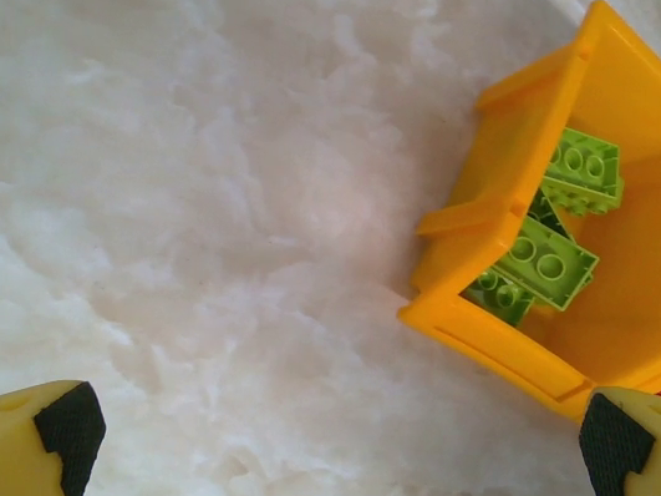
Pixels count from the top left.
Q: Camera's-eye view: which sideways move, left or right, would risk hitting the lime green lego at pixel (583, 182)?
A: right
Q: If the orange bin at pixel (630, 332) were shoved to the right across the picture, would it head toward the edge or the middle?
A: the edge
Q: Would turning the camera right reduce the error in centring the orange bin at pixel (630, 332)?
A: yes
